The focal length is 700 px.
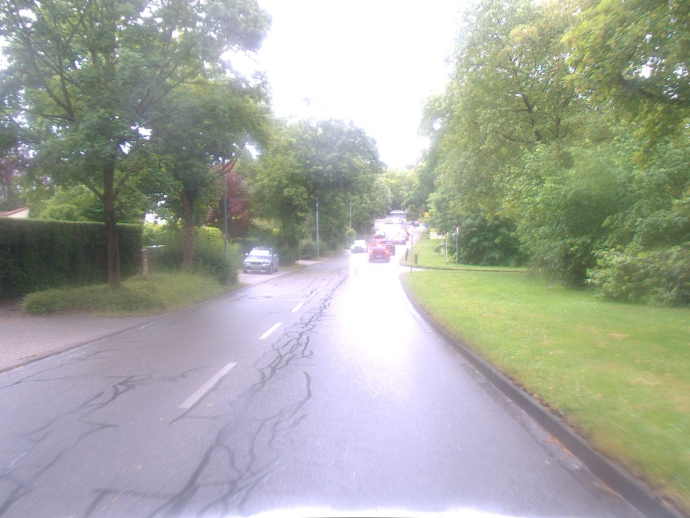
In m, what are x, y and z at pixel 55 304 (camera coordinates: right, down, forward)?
(-7.74, 1.15, 18.75)

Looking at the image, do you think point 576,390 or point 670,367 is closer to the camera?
point 576,390

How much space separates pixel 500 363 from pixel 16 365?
288 inches

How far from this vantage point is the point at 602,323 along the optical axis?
12.6 meters

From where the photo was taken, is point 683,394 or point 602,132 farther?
point 602,132

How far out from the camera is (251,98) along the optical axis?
17655 mm

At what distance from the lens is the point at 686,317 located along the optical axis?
45.5ft

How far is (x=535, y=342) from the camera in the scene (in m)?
10.7

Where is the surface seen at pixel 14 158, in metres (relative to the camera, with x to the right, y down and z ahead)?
(-9.76, -2.84, 20.73)

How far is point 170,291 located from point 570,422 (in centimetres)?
1842

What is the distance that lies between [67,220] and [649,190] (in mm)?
22727

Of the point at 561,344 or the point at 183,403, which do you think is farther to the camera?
the point at 561,344

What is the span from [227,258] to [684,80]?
18.5 m

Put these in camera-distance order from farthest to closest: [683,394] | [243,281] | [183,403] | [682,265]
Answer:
1. [243,281]
2. [682,265]
3. [183,403]
4. [683,394]

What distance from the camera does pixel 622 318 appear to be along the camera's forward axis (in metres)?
13.6

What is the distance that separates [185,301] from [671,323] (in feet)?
51.3

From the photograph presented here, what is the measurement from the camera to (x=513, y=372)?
8.49 meters

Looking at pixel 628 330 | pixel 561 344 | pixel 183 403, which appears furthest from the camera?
pixel 628 330

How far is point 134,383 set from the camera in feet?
28.8

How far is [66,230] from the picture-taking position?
2459 cm

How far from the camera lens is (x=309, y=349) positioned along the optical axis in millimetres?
11805

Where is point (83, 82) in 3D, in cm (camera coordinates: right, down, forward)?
(-568, -364, 1519)

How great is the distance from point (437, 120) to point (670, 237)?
28.7 m
